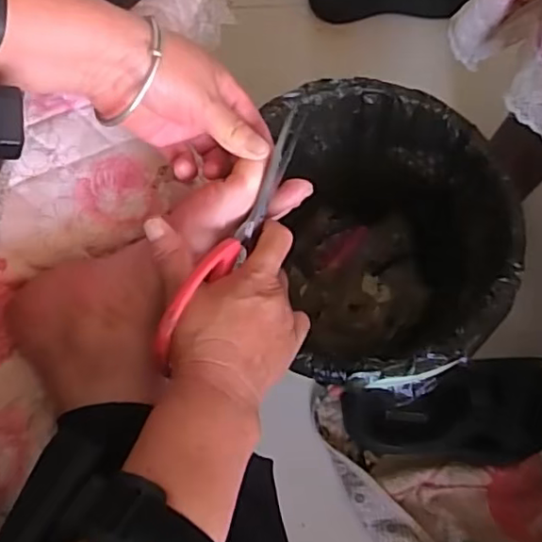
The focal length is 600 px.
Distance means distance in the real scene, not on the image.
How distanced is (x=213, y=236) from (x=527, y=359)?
0.540 m

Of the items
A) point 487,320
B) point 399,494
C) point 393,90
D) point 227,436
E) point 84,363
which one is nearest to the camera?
point 227,436

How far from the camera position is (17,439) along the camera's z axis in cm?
38.9

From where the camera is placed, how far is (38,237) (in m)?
0.426

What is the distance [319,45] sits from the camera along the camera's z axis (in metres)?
0.940

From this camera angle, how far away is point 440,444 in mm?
690

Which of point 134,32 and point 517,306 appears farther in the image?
point 517,306

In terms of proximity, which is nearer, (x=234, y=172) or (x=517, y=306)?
(x=234, y=172)

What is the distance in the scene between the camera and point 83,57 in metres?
0.333

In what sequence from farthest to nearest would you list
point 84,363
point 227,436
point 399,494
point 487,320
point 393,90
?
1. point 399,494
2. point 393,90
3. point 487,320
4. point 84,363
5. point 227,436

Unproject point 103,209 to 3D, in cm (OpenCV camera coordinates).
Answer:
(-12.3, -4.5, 44.1)

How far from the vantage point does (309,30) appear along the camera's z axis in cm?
93.6

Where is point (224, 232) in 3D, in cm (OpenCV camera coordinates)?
(-3.0, -2.5, 39.6)

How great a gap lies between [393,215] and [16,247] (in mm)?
446

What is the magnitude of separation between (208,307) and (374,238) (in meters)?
0.400

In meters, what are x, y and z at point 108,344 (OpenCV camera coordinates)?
(-0.105, 0.048, 0.392)

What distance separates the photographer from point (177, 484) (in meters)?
0.287

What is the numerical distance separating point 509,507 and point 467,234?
36.9 cm

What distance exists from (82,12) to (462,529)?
664 mm

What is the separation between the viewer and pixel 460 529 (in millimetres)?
700

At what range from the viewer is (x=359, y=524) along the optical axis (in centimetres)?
69.5

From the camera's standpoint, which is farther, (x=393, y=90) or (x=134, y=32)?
(x=393, y=90)

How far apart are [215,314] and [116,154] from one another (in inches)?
6.47
